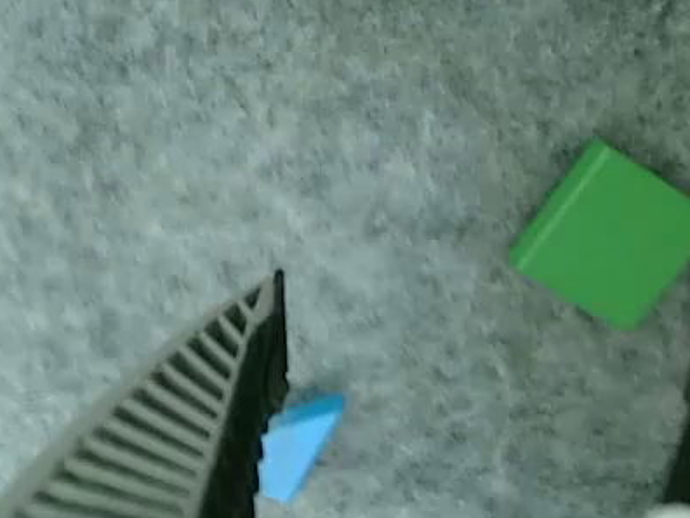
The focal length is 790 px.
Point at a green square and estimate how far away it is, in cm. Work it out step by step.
Position in the image: (614, 233)
Endpoints: (567, 301), (657, 176)
Size in pixels = √((657 − 567)² + (301 − 176)²) = 154 px
Actual size ≈ 3.4 cm
Distance from the camera = focal length × actual size ÷ size in pixels = 790 × 3.4 ÷ 154 = 17.4 cm
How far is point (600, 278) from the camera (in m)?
0.175
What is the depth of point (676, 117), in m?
0.168
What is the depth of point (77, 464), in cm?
8.8
